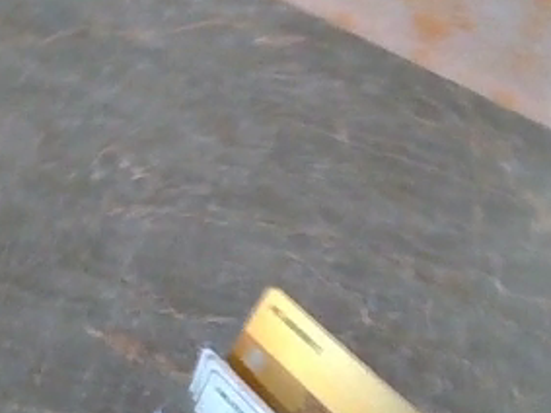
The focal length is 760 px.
Let me know the depth of the gold card located at [355, 410].
1. 38.5 cm
2. 26.5 cm
3. 55.8 cm
Answer:
2
Identify whichever of the spot at [520, 263] and the spot at [378, 412] lies farther from the camera.
1. the spot at [520, 263]
2. the spot at [378, 412]
Answer:
1
What distance is the spot at [127, 145] from the camera at?
1. 49.2 cm
2. 33.0 cm
3. 109.3 cm
4. 73.3 cm
Answer:
1
The spot at [170, 133] or the spot at [345, 295], farther from camera?
1. the spot at [170, 133]
2. the spot at [345, 295]
Answer:
1
Given 19 cm, is the spot at [71, 205] nearer the camera than that?
1. No
2. Yes
Answer:
1
The spot at [160, 160] is how far from the camera?
1. 48.4 cm
2. 99.0 cm
Answer:
1
